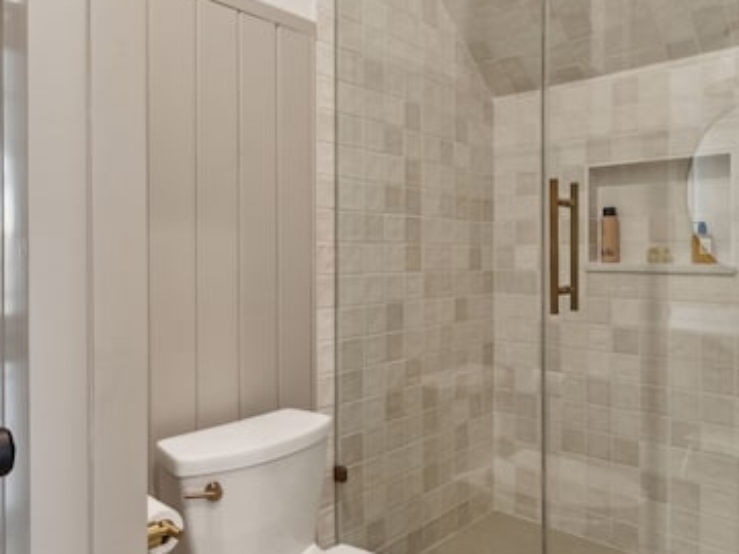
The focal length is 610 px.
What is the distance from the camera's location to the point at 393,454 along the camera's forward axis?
1.95 metres

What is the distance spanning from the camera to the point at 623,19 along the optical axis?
156cm

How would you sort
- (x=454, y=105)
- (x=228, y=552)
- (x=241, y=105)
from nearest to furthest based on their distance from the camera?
(x=228, y=552)
(x=241, y=105)
(x=454, y=105)

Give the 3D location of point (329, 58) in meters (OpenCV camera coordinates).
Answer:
(-0.12, -0.67, 1.85)

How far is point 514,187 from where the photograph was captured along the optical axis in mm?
1823

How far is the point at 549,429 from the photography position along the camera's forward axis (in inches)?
66.7

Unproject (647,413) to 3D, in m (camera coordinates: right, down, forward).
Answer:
(0.76, 0.37, 1.67)

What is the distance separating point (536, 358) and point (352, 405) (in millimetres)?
581

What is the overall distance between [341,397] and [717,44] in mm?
1411

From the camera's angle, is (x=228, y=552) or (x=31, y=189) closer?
(x=31, y=189)

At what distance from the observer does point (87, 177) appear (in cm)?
66

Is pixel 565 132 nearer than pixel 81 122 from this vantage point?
No

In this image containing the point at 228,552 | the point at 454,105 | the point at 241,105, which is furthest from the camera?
the point at 454,105

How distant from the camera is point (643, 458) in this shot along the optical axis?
5.47 ft

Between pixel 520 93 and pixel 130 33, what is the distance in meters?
1.35

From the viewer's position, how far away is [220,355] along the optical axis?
1.60 meters

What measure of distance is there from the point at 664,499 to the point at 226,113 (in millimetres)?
1537

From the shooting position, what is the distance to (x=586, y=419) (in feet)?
5.54

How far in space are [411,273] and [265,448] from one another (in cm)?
75

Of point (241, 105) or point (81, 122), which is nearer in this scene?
point (81, 122)

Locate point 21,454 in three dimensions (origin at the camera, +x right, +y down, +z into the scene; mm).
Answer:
(-348, 177, 639)

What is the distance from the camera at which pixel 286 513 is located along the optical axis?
4.75 feet

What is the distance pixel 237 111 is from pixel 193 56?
0.56ft
